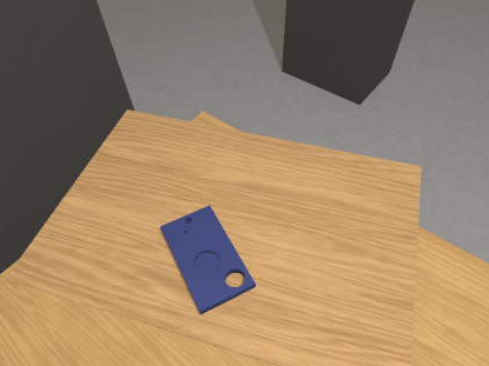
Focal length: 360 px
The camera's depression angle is 51°.
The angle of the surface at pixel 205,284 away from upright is 90°.
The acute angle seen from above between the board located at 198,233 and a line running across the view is 62°.
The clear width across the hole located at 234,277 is 29 millimetres.
